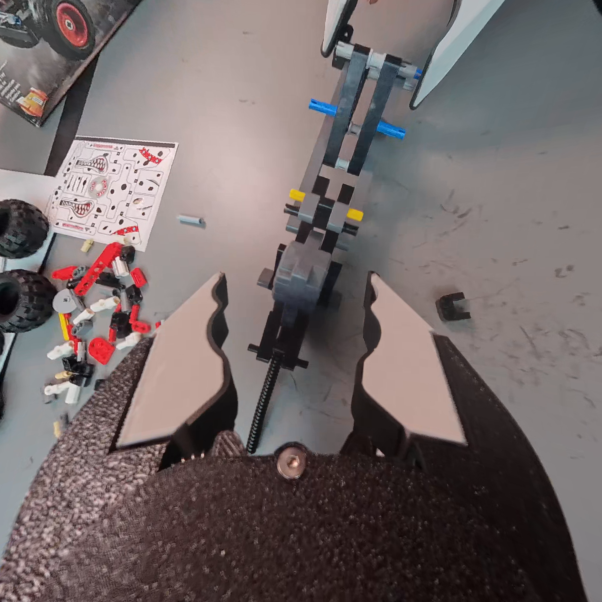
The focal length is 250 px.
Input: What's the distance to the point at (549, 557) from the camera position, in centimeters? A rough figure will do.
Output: 4 centimeters
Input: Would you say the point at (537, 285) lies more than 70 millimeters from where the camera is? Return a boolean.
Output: true
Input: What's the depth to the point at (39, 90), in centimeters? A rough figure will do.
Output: 26 centimeters
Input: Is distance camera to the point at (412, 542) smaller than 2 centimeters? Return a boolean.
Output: false
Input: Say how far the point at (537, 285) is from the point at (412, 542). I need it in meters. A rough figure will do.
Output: 0.17 meters
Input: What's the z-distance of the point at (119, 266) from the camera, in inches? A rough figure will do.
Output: 9 inches
